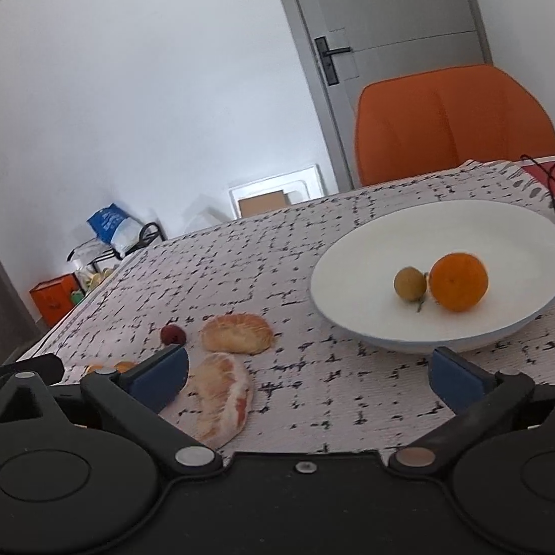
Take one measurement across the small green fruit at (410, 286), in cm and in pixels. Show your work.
Real size ≈ 2.8 cm
Opposite edges: (410, 267), (410, 302)
Apparent size = 302 − 267 = 35 px
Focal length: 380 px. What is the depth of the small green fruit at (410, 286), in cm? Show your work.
Distance from the camera = focal length × real size / apparent size = 380 × 2.8 / 35 = 30.4 cm
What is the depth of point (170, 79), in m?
1.683
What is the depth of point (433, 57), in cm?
150.7
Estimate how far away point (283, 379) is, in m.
0.261
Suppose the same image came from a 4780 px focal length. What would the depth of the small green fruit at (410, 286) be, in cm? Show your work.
Distance from the camera = focal length × real size / apparent size = 4780 × 2.8 / 35 = 382.4 cm
